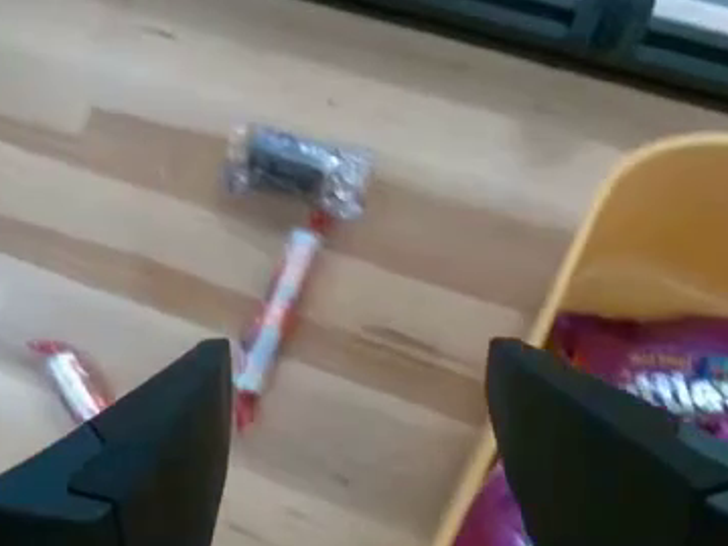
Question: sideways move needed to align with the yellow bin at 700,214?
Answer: right 109 millimetres

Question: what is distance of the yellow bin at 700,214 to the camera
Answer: roughly 200 millimetres

